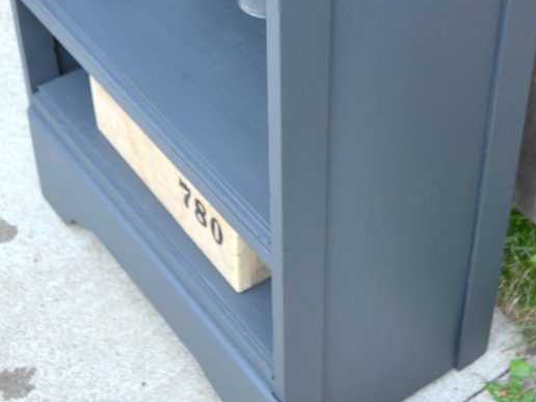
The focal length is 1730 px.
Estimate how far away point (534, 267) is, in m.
2.06
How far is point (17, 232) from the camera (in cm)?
212.6
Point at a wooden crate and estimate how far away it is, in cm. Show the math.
Location: (179, 194)
Edges: (89, 77), (256, 284)
Size in the image = sqrt((256 - 89)**2 + (284 - 77)**2) = 266 px
Actual size ~ 28.9 cm
Depth = focal length * actual size / size in the image = 1730 * 28.9 / 266 = 188.0 cm
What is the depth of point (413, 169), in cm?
170.9
